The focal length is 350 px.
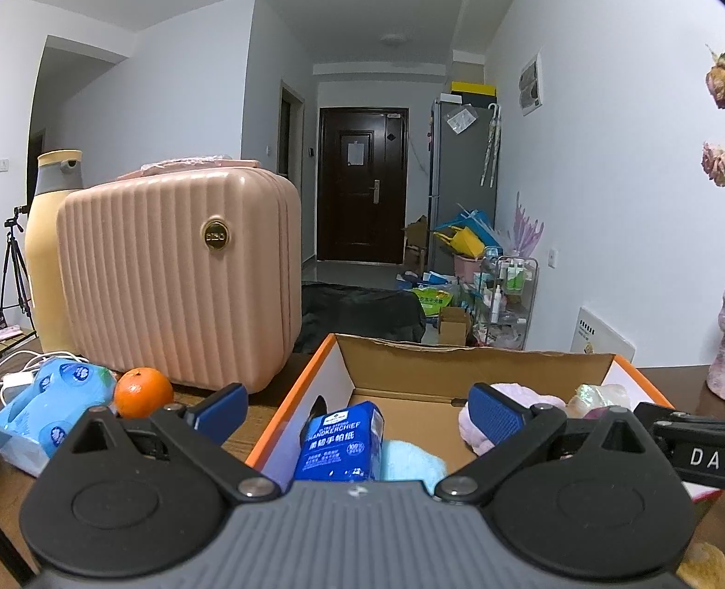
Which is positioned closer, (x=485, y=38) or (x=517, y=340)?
(x=517, y=340)

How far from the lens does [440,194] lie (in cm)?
271.5

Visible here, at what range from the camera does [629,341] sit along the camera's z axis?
0.877 metres

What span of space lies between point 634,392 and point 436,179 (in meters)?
2.650

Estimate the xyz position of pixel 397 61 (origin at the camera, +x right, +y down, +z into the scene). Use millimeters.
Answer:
(443, -2941, 3650)

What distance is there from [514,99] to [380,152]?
246.3 centimetres

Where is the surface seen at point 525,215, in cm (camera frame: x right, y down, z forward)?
(102.9, -50.0, 198.9)

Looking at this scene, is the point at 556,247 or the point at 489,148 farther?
the point at 489,148

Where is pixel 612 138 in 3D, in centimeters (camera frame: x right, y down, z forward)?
(92.7, -58.3, 94.5)

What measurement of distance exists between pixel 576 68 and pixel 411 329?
1.405m

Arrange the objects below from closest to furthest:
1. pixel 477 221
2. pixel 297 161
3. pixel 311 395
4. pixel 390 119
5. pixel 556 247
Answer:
pixel 311 395 → pixel 556 247 → pixel 477 221 → pixel 297 161 → pixel 390 119

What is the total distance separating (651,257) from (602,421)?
1084 millimetres

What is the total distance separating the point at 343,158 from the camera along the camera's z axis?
14.304 feet

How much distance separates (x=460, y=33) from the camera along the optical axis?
8.005ft

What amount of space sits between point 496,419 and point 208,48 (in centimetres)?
311.0

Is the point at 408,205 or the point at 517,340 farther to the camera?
the point at 408,205

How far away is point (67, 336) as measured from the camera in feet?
1.188

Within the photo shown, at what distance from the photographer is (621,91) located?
0.810 m

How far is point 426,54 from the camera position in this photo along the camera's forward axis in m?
3.326

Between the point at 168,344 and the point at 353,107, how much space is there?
4.557 m

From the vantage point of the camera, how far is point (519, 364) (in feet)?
1.095

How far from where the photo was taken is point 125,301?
12.32 inches

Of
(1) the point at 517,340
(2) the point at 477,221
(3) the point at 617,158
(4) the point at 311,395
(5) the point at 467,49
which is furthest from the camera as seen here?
(5) the point at 467,49
